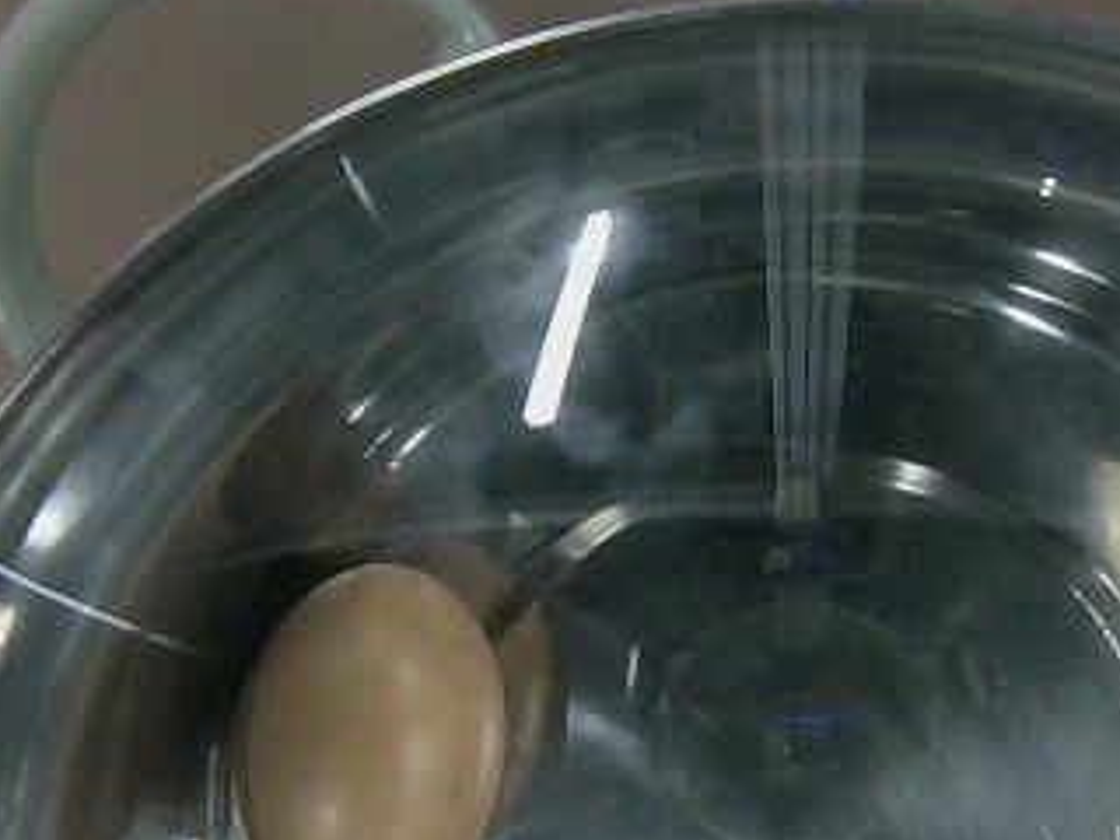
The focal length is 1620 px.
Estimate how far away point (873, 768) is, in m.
0.280
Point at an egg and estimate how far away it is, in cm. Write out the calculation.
Location: (369, 747)
Endpoints: (236, 749), (502, 749)
Size in the image = 502 - 236 = 266 px
True size ≈ 4.0 cm
Depth = focal length * true size / size in the image = 1620 * 4.0 / 266 = 24.4 cm
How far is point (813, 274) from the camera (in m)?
0.230
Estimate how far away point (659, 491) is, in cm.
26.7
